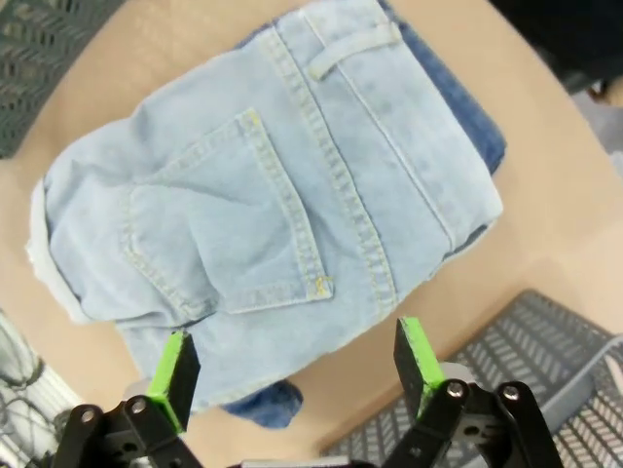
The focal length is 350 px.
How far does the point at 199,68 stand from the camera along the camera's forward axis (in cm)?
21.2

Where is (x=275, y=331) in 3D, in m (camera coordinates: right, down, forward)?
(-0.019, 0.049, 0.191)

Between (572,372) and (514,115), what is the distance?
0.663 feet

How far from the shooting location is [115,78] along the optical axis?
0.257m

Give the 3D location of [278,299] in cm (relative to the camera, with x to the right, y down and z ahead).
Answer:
(-1.7, 3.0, 18.9)

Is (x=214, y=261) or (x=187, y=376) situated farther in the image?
(x=214, y=261)

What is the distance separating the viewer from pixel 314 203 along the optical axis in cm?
20.4

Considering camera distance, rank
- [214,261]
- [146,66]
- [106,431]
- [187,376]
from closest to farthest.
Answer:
[106,431] → [187,376] → [214,261] → [146,66]

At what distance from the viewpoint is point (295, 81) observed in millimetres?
197

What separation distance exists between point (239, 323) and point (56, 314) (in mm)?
266

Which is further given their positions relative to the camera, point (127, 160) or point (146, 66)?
point (146, 66)

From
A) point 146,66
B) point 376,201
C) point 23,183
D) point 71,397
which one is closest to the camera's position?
point 376,201

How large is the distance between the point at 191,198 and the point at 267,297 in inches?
2.94

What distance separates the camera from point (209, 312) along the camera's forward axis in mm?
214

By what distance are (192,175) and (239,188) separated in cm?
3.6

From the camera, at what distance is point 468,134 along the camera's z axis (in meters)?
0.212

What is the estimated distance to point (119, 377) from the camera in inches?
12.73

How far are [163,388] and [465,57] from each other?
29.5 centimetres

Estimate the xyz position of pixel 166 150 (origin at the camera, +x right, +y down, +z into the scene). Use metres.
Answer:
(-0.097, -0.062, 0.219)

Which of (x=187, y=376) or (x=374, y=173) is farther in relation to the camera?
(x=374, y=173)

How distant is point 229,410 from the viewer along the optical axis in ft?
0.811

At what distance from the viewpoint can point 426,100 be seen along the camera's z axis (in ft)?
0.581

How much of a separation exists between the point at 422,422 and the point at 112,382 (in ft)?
1.195
